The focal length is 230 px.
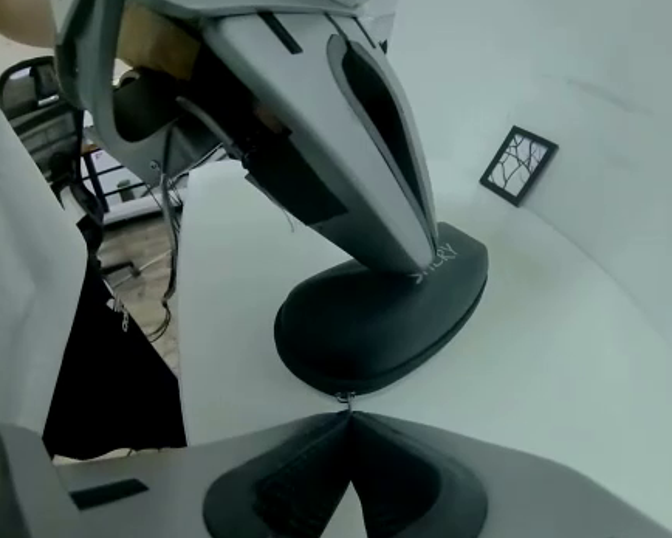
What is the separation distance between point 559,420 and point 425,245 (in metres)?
0.173

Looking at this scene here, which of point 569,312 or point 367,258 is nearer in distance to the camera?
point 367,258

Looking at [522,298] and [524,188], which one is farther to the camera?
[524,188]

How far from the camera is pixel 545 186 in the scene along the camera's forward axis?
0.376 m

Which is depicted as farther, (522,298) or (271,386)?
(522,298)

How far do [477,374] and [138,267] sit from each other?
6.380ft

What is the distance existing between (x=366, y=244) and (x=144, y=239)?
217.5 cm

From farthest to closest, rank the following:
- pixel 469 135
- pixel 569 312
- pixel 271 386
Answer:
pixel 469 135 → pixel 569 312 → pixel 271 386

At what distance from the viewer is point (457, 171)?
1.720ft

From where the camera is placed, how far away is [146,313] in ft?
3.840

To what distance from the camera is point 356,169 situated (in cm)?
6.7

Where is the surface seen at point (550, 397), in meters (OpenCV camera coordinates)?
(0.164, 0.094, 0.120)

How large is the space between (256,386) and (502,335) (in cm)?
19.5

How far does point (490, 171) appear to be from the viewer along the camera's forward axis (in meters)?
0.461

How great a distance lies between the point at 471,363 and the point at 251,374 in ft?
0.498

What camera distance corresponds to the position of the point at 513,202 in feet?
1.369

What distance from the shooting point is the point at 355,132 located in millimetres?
67

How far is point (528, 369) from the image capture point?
5.51 inches

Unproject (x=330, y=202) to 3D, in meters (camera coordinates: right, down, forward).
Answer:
(-0.002, -0.022, 0.076)

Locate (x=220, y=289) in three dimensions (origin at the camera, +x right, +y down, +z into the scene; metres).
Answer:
(-0.095, 0.015, 0.184)

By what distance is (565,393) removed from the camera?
0.122 meters

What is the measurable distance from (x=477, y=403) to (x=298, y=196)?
0.158 meters

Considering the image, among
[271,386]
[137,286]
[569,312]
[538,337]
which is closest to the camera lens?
[271,386]
